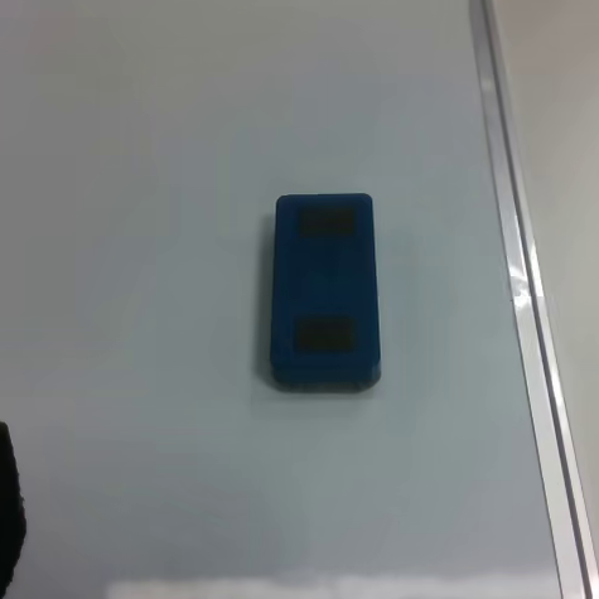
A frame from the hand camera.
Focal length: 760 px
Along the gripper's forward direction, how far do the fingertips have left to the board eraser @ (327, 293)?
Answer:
About 256 mm along the axis.
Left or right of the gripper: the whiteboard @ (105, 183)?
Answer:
The whiteboard @ (105, 183)? left.
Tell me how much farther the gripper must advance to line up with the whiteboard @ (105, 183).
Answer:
369 mm from the fingertips.
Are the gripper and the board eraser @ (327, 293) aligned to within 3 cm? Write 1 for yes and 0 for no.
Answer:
0
